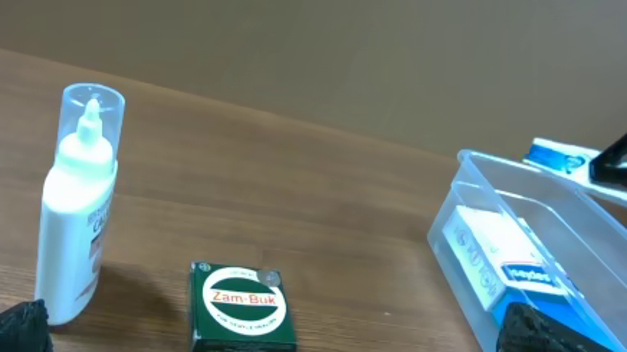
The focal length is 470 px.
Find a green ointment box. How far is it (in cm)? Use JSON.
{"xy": [242, 331], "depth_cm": 28.0}
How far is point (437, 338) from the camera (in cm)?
36.0
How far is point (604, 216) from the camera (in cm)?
42.8
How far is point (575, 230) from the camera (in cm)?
45.0
